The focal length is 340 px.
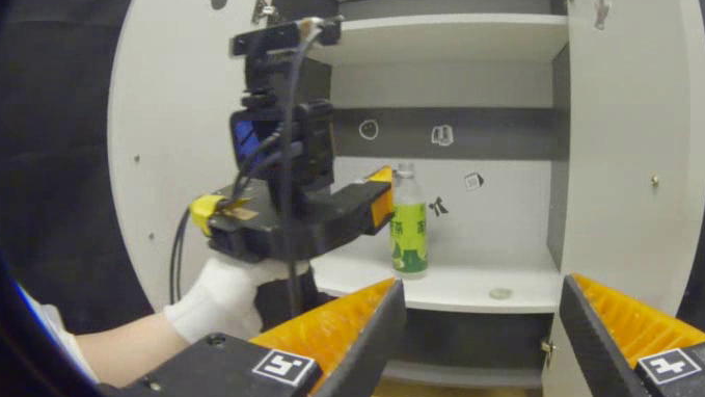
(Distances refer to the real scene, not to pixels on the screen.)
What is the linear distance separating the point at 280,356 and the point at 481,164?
1.807ft

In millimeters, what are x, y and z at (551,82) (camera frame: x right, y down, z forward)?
(343, -233, 476)

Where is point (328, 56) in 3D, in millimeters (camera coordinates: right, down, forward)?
(-62, -292, 576)

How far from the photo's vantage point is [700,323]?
0.61 m

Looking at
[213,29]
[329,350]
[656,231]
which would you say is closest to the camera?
[329,350]

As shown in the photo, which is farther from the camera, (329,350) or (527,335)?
(527,335)

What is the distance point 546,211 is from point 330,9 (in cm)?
64.4

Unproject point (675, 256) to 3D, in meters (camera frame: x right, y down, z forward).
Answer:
(0.160, 0.044, 0.110)

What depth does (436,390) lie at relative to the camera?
607 millimetres

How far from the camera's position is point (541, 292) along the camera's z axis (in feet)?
1.34

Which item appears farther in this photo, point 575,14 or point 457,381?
point 457,381

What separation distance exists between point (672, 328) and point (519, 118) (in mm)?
535

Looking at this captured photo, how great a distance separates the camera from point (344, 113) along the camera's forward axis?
25.86 inches

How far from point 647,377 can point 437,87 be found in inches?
23.61

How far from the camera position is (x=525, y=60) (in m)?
0.49

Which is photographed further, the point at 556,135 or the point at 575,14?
the point at 556,135

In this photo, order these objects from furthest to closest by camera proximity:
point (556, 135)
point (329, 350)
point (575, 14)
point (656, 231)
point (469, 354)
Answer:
1. point (469, 354)
2. point (556, 135)
3. point (575, 14)
4. point (656, 231)
5. point (329, 350)

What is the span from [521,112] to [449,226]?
0.28 meters

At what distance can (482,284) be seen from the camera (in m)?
0.46

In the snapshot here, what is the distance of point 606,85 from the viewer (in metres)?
0.20

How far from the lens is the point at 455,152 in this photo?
0.58 m

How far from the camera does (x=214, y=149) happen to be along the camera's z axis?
0.42 meters

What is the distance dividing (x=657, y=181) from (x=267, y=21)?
1.797 ft
